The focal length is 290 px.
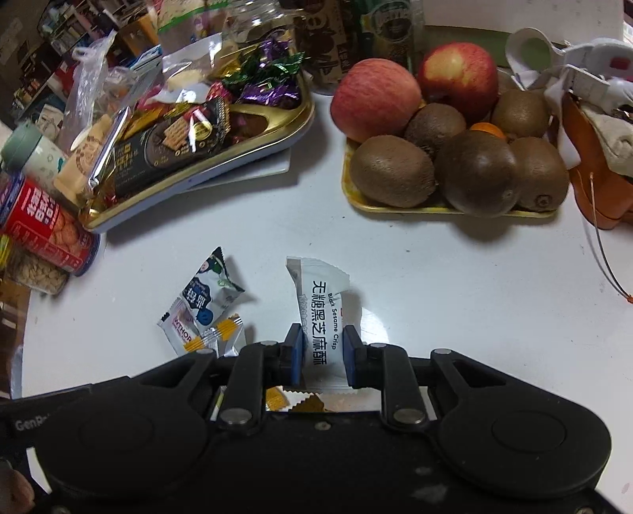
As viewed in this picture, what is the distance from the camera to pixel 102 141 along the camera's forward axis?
0.269m

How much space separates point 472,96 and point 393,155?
97mm

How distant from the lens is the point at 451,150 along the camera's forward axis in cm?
16.9

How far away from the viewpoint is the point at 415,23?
203 mm

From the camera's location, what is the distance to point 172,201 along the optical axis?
29.6 centimetres

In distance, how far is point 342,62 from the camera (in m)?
0.263

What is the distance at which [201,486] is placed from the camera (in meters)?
0.035

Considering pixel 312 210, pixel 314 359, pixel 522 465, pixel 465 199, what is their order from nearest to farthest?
pixel 522 465 < pixel 314 359 < pixel 465 199 < pixel 312 210

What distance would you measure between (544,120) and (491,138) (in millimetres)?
100

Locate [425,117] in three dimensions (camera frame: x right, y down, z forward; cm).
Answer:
(7.7, -10.9, 19.9)

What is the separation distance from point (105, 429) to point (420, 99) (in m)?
0.261

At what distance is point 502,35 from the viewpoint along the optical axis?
190mm

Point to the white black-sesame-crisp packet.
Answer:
[321,316]

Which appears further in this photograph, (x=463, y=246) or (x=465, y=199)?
(x=463, y=246)

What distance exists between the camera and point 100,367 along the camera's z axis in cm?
23.6

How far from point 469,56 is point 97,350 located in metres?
0.465

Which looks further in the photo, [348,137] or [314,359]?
[348,137]

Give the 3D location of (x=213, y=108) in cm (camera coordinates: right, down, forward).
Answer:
(-10.1, -13.5, 22.7)
